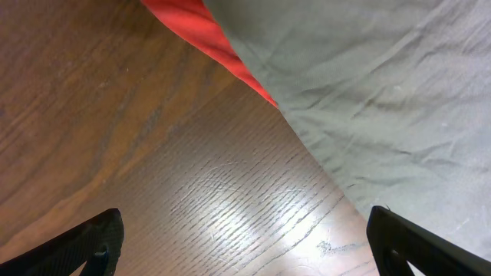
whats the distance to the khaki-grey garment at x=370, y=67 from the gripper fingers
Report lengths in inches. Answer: Around 6.5 inches, I'd say.
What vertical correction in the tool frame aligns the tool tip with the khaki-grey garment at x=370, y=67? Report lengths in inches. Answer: It's 1.6 inches up in the gripper's frame.
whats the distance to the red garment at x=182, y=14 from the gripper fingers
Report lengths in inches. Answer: Around 6.2 inches, I'd say.
